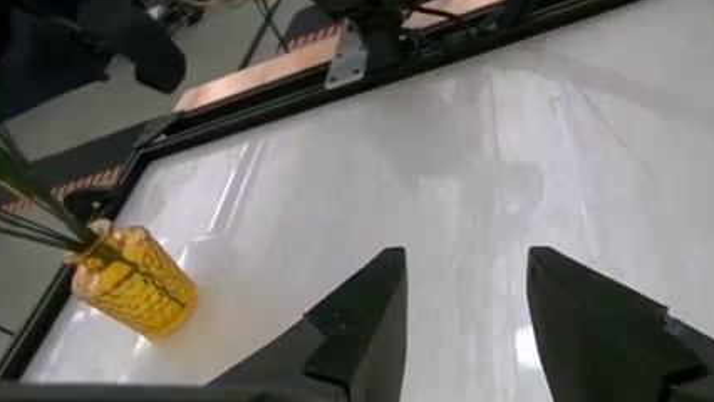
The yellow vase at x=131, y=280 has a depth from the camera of 442 mm.
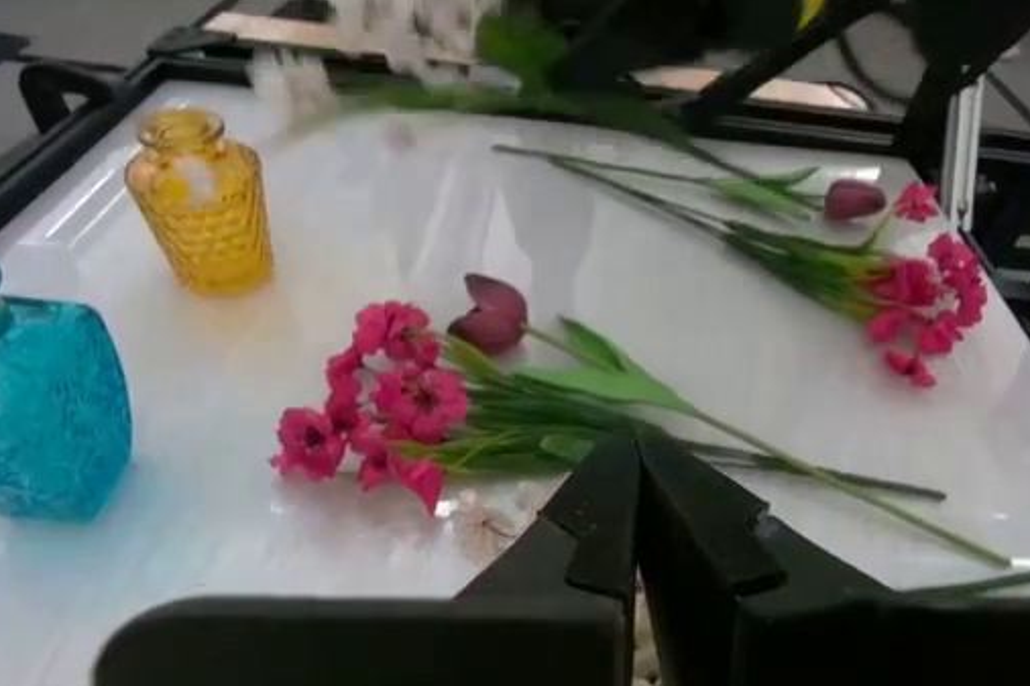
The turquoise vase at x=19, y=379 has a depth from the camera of 253 mm.
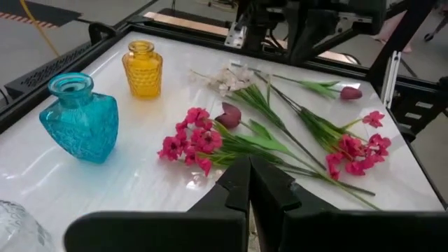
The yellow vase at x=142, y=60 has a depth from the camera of 426 mm.
